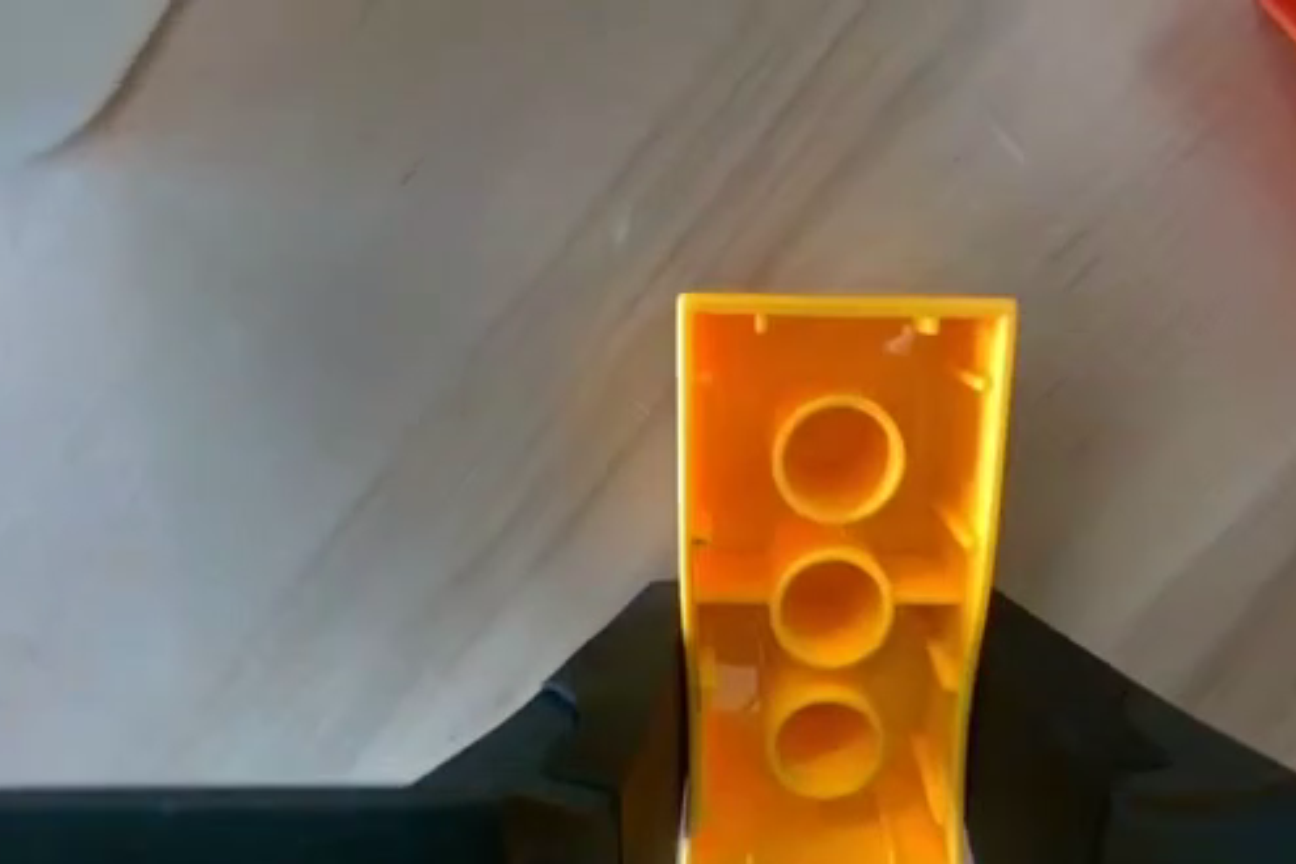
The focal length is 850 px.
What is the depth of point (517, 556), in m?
0.114
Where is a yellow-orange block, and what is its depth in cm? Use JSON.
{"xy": [846, 391], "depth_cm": 8.4}
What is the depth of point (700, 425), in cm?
8.7
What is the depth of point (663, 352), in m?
0.108
